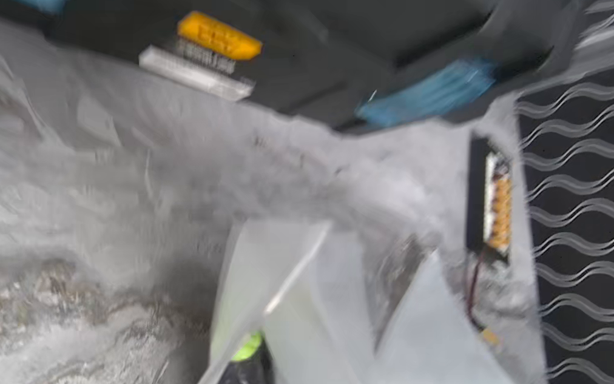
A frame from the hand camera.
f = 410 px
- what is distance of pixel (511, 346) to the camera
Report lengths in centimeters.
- Close to 58.8 centimeters.
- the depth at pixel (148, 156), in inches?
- I'd estimate 10.1 inches.
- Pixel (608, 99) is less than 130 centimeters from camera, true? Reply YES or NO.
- YES.
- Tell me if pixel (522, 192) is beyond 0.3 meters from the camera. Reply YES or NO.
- YES.
